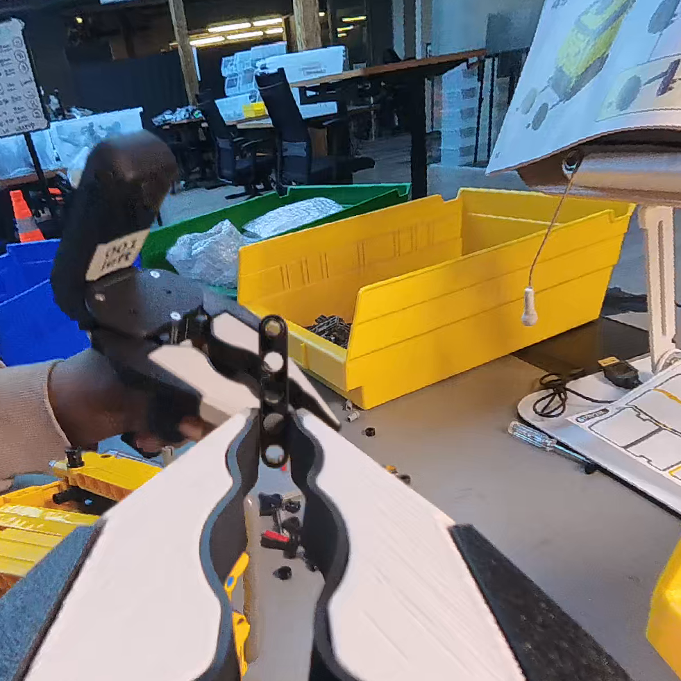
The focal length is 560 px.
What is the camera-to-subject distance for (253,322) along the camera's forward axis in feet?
1.147

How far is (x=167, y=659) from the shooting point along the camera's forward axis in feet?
0.204

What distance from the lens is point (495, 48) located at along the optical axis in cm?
577.6

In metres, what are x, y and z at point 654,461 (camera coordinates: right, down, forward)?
(0.180, 0.075, 0.337)

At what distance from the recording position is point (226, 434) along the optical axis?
11.7cm

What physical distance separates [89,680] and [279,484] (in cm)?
31.5

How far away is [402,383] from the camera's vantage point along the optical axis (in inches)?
18.11

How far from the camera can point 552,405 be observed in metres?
0.423

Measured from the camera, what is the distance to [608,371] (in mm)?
449

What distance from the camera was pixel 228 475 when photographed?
0.103 meters

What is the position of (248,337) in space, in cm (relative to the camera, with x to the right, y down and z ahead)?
(-5.7, 0.2, 33.7)

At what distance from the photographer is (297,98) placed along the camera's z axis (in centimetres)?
424.2

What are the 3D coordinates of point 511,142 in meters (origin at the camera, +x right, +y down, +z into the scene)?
(0.103, -0.116, 0.406)
